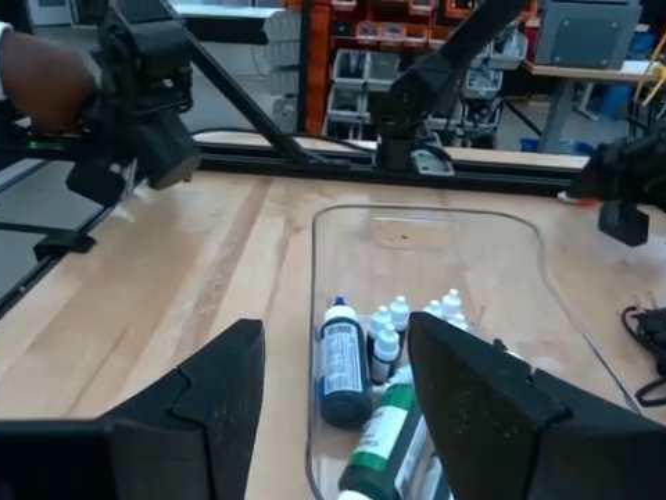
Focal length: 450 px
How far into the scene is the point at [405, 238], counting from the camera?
0.522 m.
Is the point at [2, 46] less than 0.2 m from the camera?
No.
